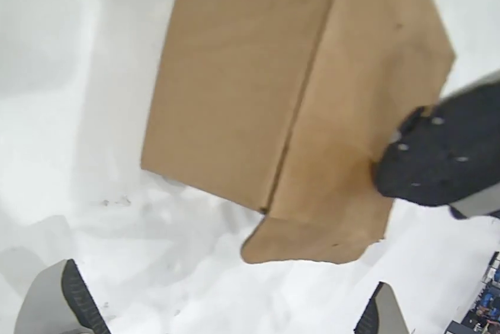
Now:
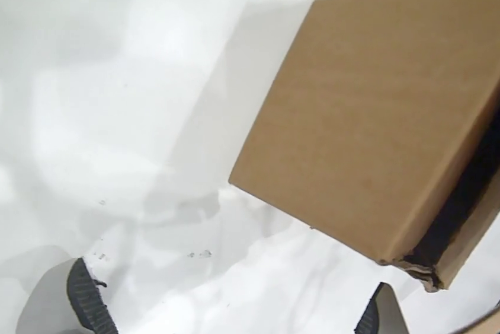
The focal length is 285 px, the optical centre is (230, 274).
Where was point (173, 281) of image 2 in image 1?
[92, 235]
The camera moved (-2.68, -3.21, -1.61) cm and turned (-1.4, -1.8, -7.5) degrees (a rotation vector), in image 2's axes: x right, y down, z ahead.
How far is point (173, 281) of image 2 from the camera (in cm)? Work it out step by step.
In image 1: (92, 235)
Lens distortion: small
Corrected for the turn = (92, 235) rotated by (1.4, 1.8, 7.5) degrees = (109, 212)
Disparity in y = 212 − 281 = -69 px
Pixels from centre = 212 − 274 = -62 px
Depth = (focal length × move down − pixels from centre × move ahead) ÷ disparity = (285 × (-3.21) − (-62) × (-1.61)) ÷ (-69) = (-914.85 − 99.82) ÷ (-69) = -1014.67 ÷ (-69) = 14.7 cm
